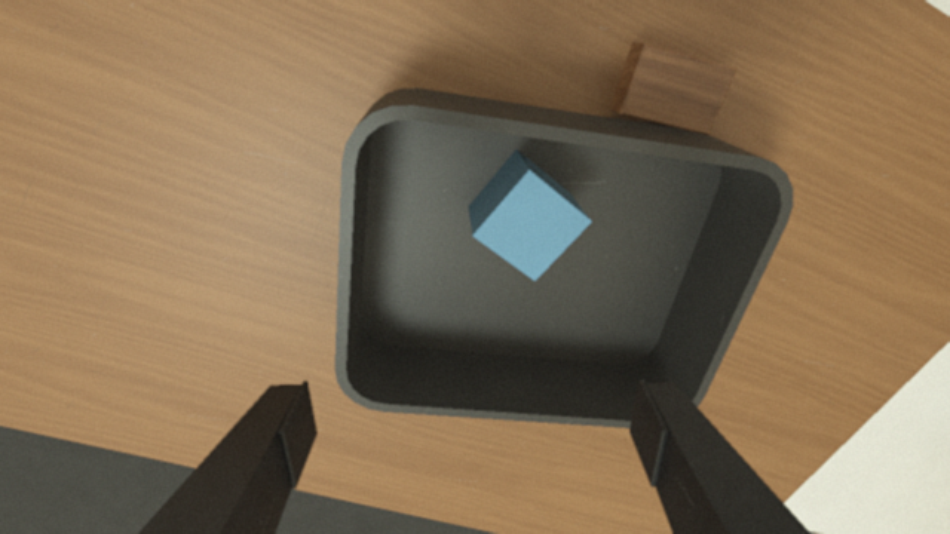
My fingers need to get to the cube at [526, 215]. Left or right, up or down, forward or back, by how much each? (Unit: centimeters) Right 2.3cm, up 1.3cm and forward 10.4cm
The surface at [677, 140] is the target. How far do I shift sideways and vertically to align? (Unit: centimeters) Right 8.5cm and up 4.4cm
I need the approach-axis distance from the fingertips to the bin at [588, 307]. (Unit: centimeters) About 14.6cm
